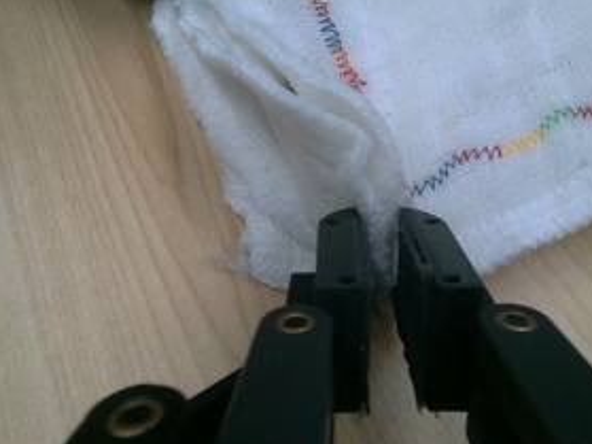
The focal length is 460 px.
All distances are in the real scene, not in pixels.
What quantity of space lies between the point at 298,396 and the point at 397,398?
2.41 inches

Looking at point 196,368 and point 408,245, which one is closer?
point 408,245

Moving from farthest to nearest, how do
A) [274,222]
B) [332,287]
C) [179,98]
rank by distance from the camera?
1. [179,98]
2. [274,222]
3. [332,287]

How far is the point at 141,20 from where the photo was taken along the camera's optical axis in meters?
0.150

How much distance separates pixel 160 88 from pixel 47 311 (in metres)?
0.068

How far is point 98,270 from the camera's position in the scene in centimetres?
11.5

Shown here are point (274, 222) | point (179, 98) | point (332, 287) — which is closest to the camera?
point (332, 287)

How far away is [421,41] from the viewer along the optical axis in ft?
0.351

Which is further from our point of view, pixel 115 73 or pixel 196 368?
pixel 115 73

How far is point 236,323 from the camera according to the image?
111mm

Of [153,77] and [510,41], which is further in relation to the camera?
[153,77]

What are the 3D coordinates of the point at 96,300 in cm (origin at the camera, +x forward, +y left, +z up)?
(11.2, 4.6, -1.8)

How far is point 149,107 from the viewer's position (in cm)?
13.6

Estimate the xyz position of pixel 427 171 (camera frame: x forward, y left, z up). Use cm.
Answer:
(9.8, -2.9, 1.1)

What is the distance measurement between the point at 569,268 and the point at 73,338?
127 mm

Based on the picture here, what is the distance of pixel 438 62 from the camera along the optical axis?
105 mm

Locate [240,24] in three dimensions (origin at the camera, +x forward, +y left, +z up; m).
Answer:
(0.100, 0.012, 0.042)

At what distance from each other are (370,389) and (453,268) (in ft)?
0.157

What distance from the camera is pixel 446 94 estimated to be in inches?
4.06

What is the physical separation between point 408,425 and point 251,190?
6.4 centimetres

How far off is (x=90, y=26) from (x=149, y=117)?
0.040 meters

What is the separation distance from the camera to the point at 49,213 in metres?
0.121

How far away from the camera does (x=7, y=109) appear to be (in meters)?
0.133
